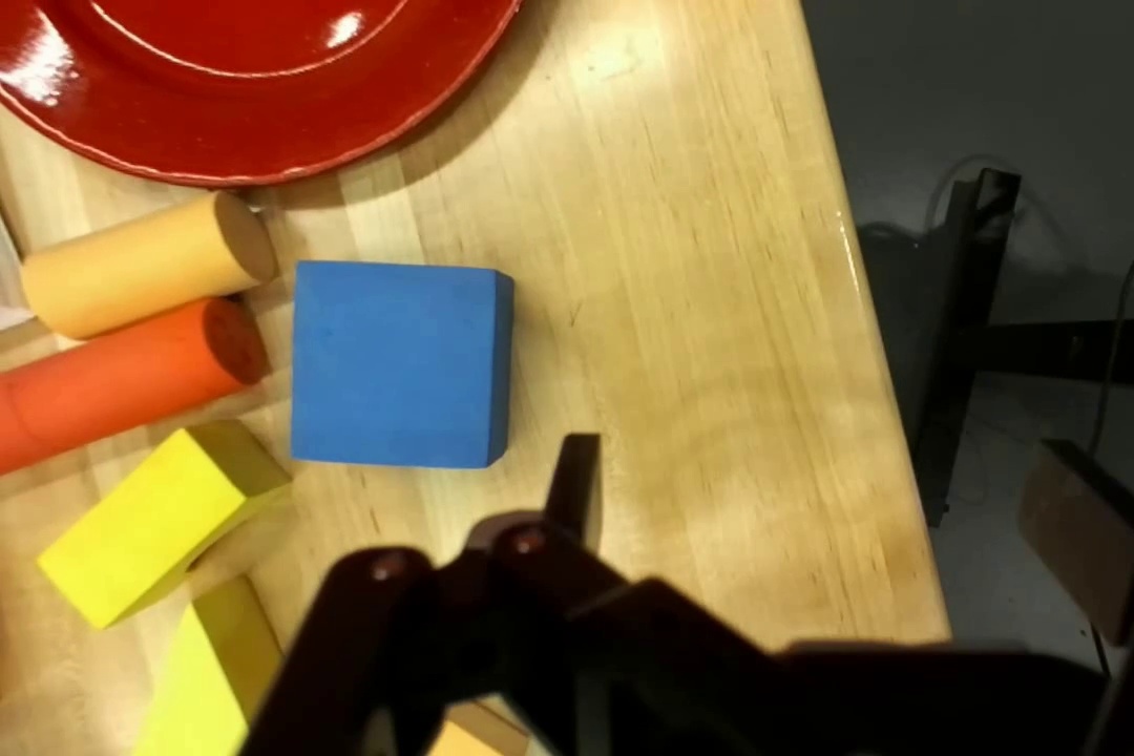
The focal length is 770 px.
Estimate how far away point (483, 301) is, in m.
0.291
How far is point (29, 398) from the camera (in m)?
0.287
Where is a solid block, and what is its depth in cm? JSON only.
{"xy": [394, 361], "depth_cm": 28.9}
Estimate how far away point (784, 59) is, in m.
0.335
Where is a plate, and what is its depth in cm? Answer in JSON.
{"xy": [257, 130], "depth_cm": 31.1}
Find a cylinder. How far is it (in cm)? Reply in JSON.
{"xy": [117, 382], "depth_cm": 28.9}
